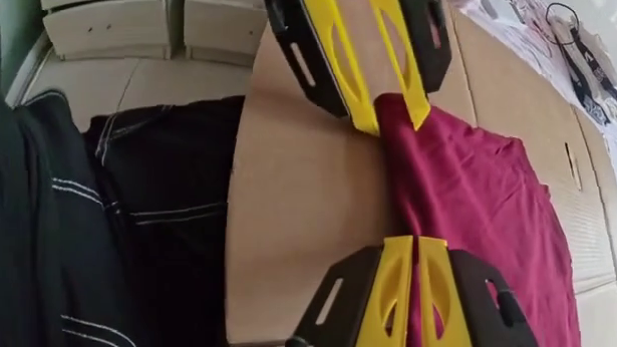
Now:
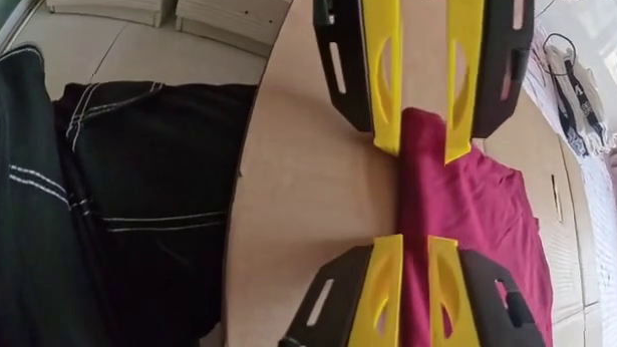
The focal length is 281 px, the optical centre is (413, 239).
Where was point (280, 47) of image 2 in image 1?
[261, 57]
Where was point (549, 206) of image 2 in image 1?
[564, 174]
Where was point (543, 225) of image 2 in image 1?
[556, 192]
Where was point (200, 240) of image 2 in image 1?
[216, 230]
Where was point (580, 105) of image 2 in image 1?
[592, 72]
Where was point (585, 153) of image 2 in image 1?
[606, 121]
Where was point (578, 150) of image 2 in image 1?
[598, 119]
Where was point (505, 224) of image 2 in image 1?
[504, 190]
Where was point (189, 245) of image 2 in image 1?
[207, 235]
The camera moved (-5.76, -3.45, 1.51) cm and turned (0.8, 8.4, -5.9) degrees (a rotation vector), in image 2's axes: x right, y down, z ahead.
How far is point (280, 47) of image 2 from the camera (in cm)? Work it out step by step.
Match in image 1: (261, 57)
Lens distortion: too large to triangulate
Depth by eye ~ 22.5 cm
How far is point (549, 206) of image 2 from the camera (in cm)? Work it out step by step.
Match in image 1: (564, 174)
Lens distortion: too large to triangulate
Depth by eye ~ 73.7 cm
